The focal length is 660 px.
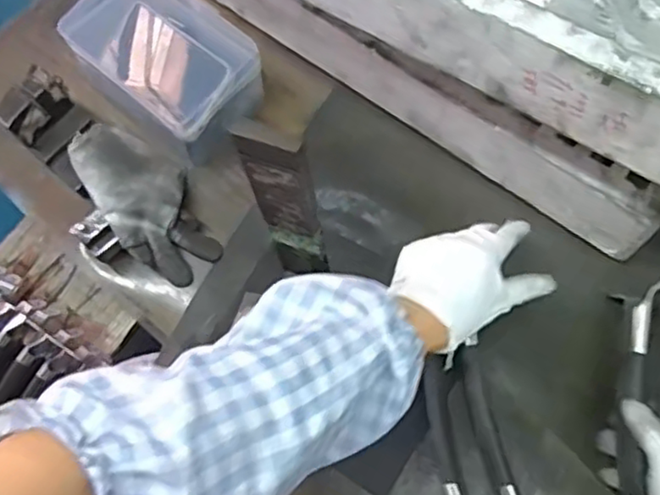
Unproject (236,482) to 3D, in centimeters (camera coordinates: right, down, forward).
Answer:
(-5.2, 13.2, 37.1)

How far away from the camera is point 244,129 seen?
355 millimetres

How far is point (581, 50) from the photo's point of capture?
0.415m

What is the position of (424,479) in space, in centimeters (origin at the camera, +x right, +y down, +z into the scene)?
(7.8, 19.2, 54.4)

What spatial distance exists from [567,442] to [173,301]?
1.216 feet

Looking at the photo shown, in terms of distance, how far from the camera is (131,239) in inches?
23.88

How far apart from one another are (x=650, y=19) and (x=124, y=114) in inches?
19.87

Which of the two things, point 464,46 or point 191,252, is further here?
point 191,252

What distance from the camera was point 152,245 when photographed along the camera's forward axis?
0.615 m

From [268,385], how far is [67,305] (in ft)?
2.463

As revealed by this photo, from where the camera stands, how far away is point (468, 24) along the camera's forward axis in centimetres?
44.2

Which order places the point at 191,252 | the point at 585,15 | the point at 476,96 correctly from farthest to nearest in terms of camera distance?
the point at 191,252 → the point at 476,96 → the point at 585,15

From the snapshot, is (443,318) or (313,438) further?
(443,318)

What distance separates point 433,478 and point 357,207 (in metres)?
0.260

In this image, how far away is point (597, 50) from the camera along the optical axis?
1.352ft

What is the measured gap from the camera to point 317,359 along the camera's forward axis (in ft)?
1.363

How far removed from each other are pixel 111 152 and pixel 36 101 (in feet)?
0.307

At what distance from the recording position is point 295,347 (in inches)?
16.39

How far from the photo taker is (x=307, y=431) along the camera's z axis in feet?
1.296

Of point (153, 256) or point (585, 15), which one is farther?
point (153, 256)

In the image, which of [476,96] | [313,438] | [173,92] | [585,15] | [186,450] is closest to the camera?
[186,450]

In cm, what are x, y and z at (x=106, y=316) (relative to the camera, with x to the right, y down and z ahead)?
(-35.1, 10.8, 105.1)

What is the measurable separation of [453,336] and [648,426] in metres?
0.158
